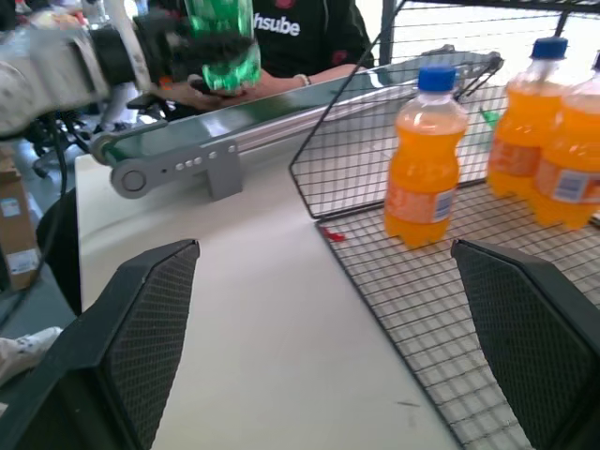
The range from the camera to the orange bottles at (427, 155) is 29.8 cm.
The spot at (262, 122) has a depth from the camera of 44.9 cm.
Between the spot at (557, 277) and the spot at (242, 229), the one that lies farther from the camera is the spot at (242, 229).
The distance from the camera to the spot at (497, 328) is 8.1 cm.
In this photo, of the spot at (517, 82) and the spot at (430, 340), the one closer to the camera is the spot at (430, 340).
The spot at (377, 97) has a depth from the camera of 53.4 cm.
